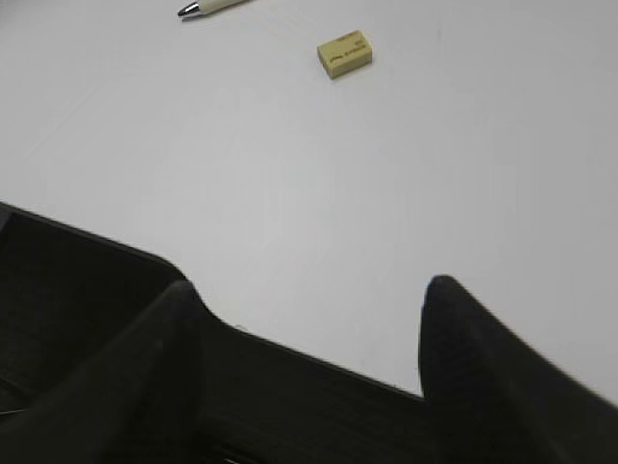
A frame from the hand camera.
<question>Tell me the depth offset from the spot at pixel (x=162, y=421) to the spot at pixel (x=306, y=274).</question>
<answer>~0.242 m.</answer>
<question>Tell me the depth offset from the spot at pixel (x=600, y=205) to the spot at pixel (x=19, y=36).</question>
<answer>~0.083 m.</answer>
<question>Tell me the depth offset from the spot at pixel (x=558, y=212) to the spot at pixel (x=188, y=90).</question>
<answer>~0.053 m.</answer>
<question>Camera-to-spot at pixel (x=158, y=88) range?</question>
<answer>~0.395 m.</answer>
